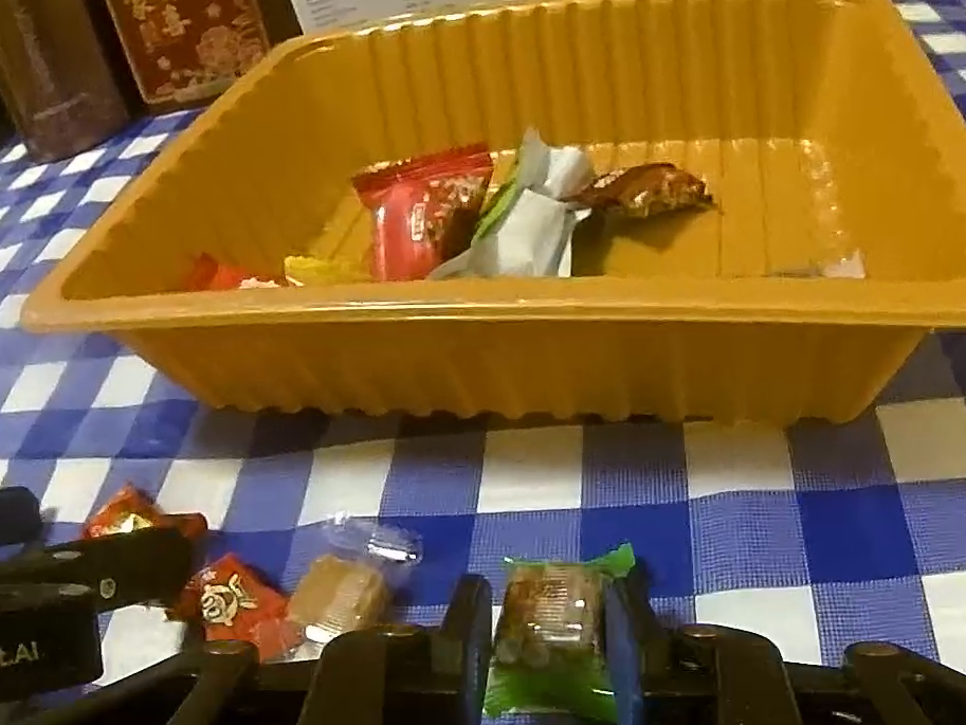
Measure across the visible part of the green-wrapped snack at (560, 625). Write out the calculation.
Physical span ~ 2.7 cm
Opposite edges: (550, 711), (568, 564)
Span in the image = sqrt((568 - 550)**2 + (711 - 564)**2) = 148 px
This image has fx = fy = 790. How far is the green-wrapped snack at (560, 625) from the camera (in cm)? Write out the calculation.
Distance = focal length * physical span / span in the image = 790 * 2.7 / 148 = 14.4 cm
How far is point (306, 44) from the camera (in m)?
0.331
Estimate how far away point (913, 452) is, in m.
0.197
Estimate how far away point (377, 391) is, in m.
0.224
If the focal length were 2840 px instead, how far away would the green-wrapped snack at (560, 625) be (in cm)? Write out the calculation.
Distance = focal length * physical span / span in the image = 2840 * 2.7 / 148 = 51.8 cm
